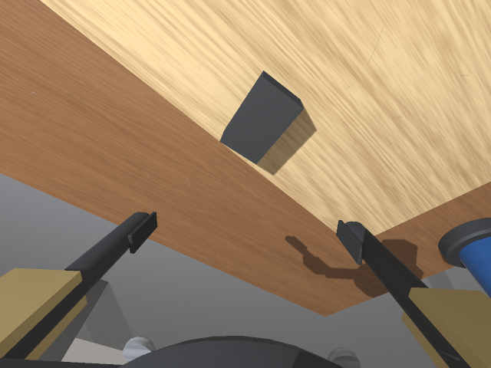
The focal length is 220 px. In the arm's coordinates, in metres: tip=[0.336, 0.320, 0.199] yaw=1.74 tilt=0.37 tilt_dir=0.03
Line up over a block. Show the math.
Block: pixel (261, 118)
Going straight down, the gripper lands at: (256, 136)
Gap right in the image ≈ 0.004 m
Gap up in the image ≈ 0.020 m
Image right, in the arm's axes = (cos(yaw), sin(yaw)) = (cos(1.74), sin(1.74)) = (-0.168, 0.986)
Image up, in the arm's axes = (-sin(yaw), cos(yaw)) = (-0.986, -0.168)
Move = gap right × image right + gap up × image up = 0.004 × (-0.168, 0.986) + 0.020 × (-0.986, -0.168) = (-0.020, 0.001) m
Goal = tip + move = (0.336, 0.320) + (-0.020, 0.001) = (0.316, 0.321) m
Length of the move = √((-0.020)² + 0.001²) = 0.02002 m
Lined up already (within 0.02 m)? 0.02002 ≥ 0.02, so no
